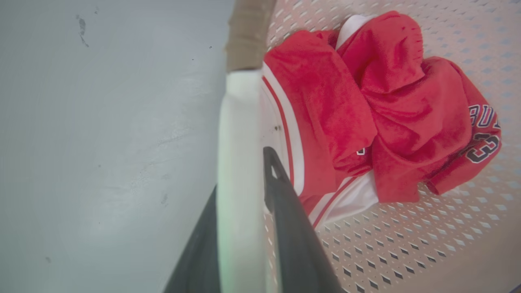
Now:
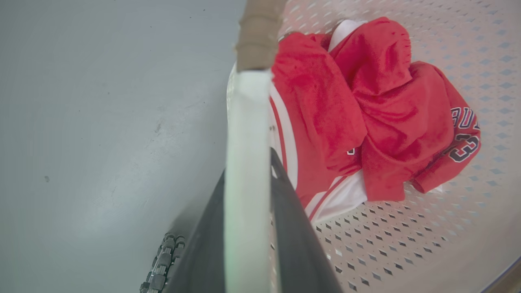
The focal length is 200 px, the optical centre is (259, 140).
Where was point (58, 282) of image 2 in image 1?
out of view
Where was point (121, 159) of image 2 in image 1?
[124, 229]
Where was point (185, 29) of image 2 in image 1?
[181, 64]
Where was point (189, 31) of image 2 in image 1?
[186, 65]
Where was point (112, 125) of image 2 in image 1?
[108, 193]
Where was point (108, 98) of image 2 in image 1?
[97, 162]
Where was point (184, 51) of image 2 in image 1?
[183, 93]
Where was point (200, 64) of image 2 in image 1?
[205, 108]
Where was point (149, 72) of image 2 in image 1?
[141, 125]
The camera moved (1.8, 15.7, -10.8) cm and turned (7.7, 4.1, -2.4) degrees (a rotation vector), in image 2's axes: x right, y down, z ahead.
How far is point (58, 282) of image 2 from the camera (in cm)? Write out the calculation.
Same point in image 1: out of view, so can't triangulate
Estimated depth ≈ 40.6 cm
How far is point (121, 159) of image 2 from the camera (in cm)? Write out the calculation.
Same point in image 1: (124, 229)
Lens distortion: small
With the camera's turn undone = (124, 229) rotated by (-7.7, -4.1, 2.4) degrees = (86, 263)
Disparity in y = 263 - 159 = 104 px
Pixels from centre = 263 - 140 = 123 px
Depth = (focal length * move down - pixels from centre * move ahead) / disparity = (200 * 15.7 - 123 * (-10.8)) / 104 = (3140 - (-1328.4)) / 104 = 4468.4 / 104 = 43.0 cm
